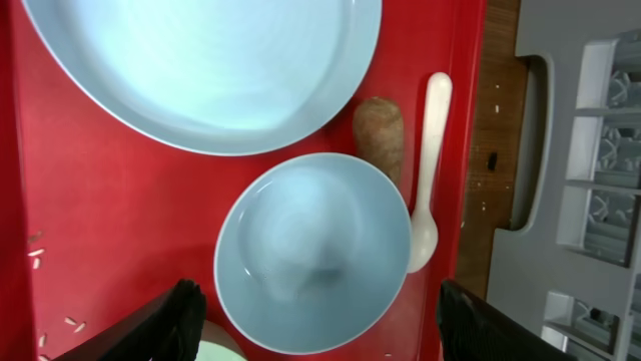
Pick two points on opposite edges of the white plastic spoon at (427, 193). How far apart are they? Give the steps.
True size ≈ 15.2 cm
Opposite edges: (420, 268), (439, 73)
Apparent size = √((439 − 420)² + (268 − 73)²) = 196 px
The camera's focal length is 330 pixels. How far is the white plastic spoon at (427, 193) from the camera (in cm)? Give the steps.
Depth = focal length × true size ÷ apparent size = 330 × 15.2 ÷ 196 = 25.6 cm
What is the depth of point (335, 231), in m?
0.232
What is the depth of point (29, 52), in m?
0.167
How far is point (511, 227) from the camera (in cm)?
30.1
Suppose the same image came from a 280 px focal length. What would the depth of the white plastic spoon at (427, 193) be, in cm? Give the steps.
Depth = focal length × true size ÷ apparent size = 280 × 15.2 ÷ 196 = 21.7 cm
